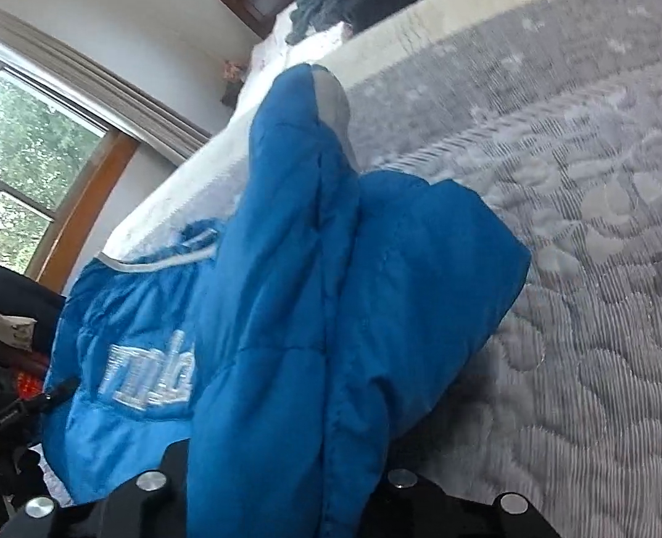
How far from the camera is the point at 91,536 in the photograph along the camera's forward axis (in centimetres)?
5.3

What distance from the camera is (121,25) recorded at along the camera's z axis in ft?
6.51

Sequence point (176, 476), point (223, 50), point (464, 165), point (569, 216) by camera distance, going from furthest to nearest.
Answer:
point (223, 50), point (464, 165), point (569, 216), point (176, 476)

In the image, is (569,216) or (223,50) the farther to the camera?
(223,50)

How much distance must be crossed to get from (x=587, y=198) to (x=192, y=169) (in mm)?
644

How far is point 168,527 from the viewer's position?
0.200 ft

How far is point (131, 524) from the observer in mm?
54

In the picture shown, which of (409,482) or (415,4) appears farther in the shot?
(415,4)

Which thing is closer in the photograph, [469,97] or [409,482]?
[409,482]

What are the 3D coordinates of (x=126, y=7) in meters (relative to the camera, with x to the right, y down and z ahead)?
(-1.406, -2.051, 2.045)

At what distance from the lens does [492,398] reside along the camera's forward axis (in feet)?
0.48

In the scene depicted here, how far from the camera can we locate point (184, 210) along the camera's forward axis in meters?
0.54

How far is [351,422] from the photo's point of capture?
0.259 ft

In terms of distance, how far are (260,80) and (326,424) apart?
215.1 cm

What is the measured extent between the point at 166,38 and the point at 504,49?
2.94 m

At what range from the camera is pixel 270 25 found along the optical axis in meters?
2.31

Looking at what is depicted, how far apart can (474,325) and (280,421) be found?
0.06 metres

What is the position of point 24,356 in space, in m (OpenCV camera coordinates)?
(-1.141, 0.302, 1.055)

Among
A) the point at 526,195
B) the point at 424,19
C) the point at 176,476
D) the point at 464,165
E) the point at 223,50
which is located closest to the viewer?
the point at 176,476

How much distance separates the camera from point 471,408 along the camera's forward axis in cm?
14.9

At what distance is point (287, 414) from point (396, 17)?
518 mm

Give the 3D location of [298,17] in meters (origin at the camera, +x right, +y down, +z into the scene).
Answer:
(-0.123, -1.450, 1.826)

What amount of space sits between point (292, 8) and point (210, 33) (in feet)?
2.78
